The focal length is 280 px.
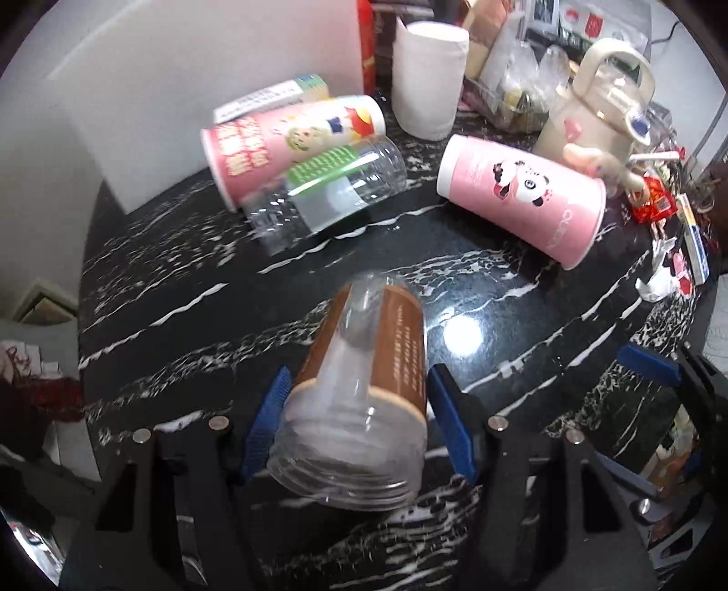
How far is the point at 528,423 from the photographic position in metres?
0.170

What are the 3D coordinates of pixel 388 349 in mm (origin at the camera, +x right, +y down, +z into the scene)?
(12, 23, 110)

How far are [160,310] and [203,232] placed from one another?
0.091 meters

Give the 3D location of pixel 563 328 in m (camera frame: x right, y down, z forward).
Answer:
(0.180, 0.032, 0.196)

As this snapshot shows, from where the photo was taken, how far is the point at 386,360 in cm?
10.4

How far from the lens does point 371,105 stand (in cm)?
22.7

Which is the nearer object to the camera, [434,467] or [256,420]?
[256,420]

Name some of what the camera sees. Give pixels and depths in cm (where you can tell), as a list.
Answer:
- black marble table (523, 328): 20.0 cm
- clear green-labelled bottle (328, 191)
- brown label (397, 354): 10.9 cm
- pink panda paper cup (523, 196): 17.5 cm
- paper roll (428, 77): 21.5 cm

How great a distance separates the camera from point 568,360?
185mm

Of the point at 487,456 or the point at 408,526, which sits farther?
the point at 408,526

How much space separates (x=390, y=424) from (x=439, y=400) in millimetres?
27

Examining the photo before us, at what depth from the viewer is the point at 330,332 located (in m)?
0.122

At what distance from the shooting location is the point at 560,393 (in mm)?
176

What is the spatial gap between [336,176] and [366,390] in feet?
0.524

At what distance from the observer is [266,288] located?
0.735ft

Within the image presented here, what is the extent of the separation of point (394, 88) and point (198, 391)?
0.374 m

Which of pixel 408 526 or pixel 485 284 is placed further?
pixel 485 284

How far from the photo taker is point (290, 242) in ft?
0.724
